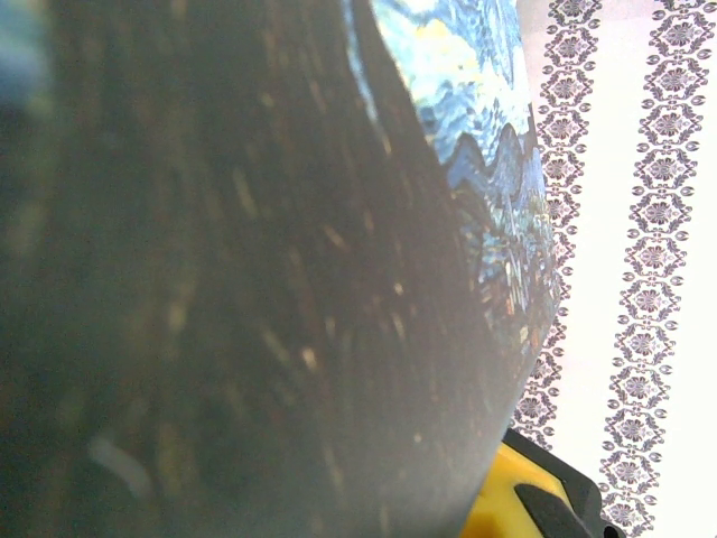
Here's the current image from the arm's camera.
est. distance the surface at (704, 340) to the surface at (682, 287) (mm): 71
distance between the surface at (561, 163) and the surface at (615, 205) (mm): 96
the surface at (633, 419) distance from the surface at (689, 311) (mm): 163
